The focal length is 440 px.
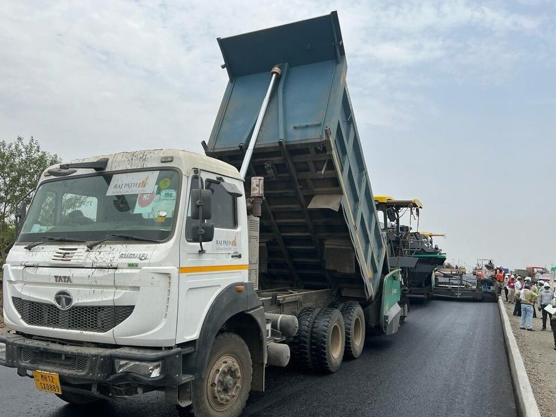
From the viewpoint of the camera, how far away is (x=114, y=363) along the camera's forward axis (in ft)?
11.2

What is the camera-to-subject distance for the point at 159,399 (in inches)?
201

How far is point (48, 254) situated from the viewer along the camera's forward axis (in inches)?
153

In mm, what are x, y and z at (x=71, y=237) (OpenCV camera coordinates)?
(-1876, 264, 3960)

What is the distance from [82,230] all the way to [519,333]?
35.8 ft

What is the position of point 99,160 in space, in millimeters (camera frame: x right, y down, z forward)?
(-1751, -474, 4276)

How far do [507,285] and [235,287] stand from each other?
60.4 feet

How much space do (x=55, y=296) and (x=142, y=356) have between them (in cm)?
103

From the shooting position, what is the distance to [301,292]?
6.99 metres

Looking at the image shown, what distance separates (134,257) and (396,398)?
3.78 meters

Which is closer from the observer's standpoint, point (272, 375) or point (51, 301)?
point (51, 301)

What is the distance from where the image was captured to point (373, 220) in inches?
311

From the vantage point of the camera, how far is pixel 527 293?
11769 mm

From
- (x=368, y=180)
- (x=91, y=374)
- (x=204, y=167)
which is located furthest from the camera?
(x=368, y=180)

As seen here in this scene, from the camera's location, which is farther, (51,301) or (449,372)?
(449,372)

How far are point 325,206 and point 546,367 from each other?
4.80 meters

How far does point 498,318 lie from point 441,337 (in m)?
4.78

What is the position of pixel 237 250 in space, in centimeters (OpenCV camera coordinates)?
(-42, 44, 455)

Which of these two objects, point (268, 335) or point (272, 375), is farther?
point (272, 375)

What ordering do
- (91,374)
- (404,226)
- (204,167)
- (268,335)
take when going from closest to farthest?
1. (91,374)
2. (204,167)
3. (268,335)
4. (404,226)

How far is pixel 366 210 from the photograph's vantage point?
7.50m

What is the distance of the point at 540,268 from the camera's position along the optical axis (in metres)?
48.1

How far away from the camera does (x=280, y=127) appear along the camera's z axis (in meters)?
6.02
